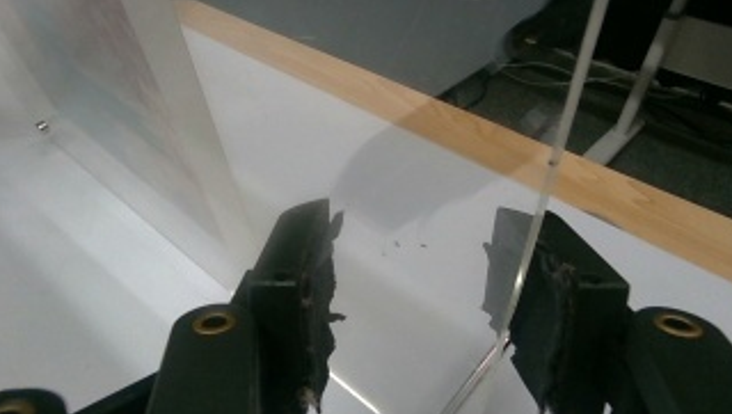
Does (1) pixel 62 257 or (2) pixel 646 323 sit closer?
(2) pixel 646 323

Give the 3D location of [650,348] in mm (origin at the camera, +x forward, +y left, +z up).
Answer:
(62, -36, -18)

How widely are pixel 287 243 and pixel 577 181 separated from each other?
330 millimetres

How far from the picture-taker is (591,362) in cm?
7.5

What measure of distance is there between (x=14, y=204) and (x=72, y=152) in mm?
47

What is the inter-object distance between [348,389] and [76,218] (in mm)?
186

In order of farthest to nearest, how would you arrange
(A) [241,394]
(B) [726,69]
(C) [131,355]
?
(B) [726,69], (C) [131,355], (A) [241,394]

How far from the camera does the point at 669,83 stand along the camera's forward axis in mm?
1859

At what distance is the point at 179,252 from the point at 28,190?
0.374 ft

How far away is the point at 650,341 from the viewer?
6.3 cm

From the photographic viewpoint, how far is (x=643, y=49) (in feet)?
6.012

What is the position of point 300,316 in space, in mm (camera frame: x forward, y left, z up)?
(74, 10, -16)

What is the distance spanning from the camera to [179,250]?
0.861 ft

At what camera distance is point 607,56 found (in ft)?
6.418

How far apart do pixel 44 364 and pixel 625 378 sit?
0.745ft

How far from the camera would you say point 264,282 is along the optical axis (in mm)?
72

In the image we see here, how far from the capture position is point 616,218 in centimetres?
33.6

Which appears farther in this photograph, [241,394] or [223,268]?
[223,268]

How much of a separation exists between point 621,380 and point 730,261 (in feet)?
1.004

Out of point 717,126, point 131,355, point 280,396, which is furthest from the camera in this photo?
point 717,126

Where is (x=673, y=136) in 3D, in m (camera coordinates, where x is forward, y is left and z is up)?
(1.685, -1.044, 0.240)

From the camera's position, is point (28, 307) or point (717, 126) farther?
point (717, 126)

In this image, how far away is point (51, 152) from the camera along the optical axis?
12.86 inches
